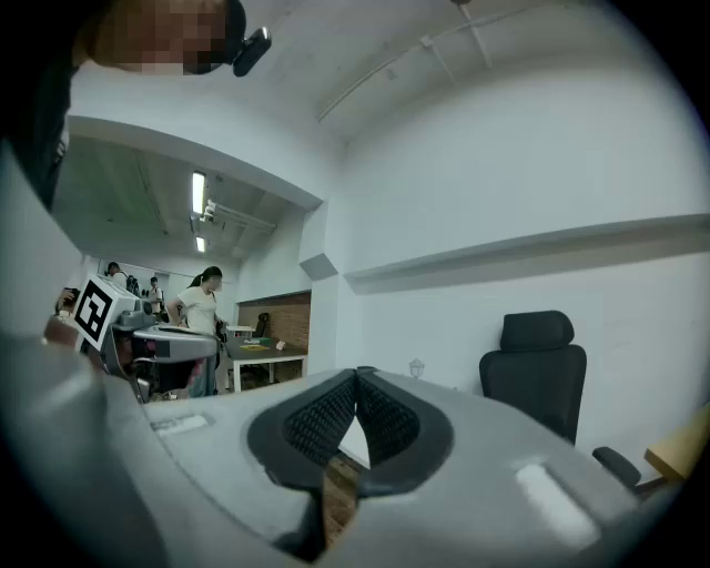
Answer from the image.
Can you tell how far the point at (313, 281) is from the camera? I'd estimate 1562 mm.
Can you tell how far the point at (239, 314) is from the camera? I'd estimate 5079 mm.
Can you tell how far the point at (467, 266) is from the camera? I'd estimate 831 mm.
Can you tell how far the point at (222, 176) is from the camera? I'd estimate 1891 mm.
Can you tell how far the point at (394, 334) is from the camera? I'd estimate 1092 mm.
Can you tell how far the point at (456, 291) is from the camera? I'd estimate 859 mm.
